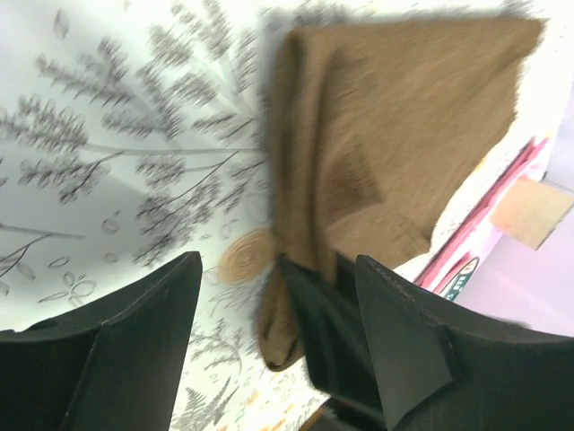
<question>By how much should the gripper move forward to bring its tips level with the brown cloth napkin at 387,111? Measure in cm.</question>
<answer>9.0 centimeters</answer>
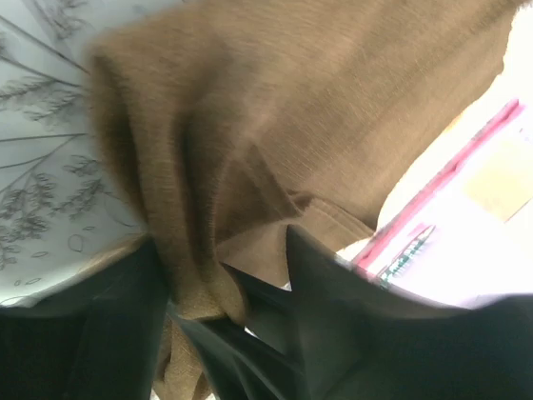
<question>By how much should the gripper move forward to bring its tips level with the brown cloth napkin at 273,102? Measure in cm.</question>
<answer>2.0 centimeters</answer>
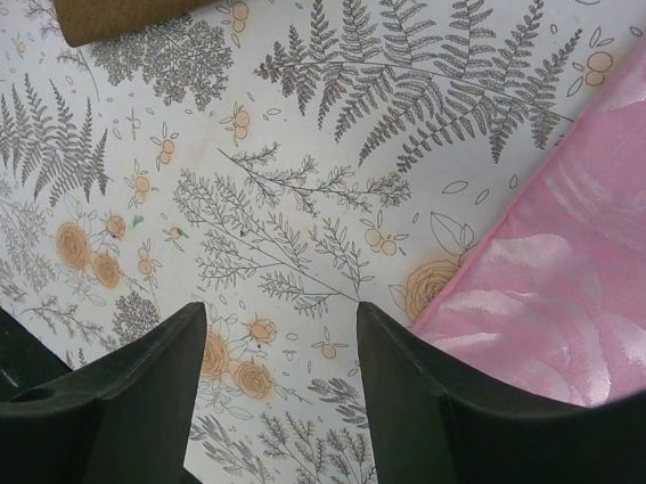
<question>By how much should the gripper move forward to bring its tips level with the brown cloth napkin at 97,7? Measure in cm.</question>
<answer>21.6 centimeters</answer>
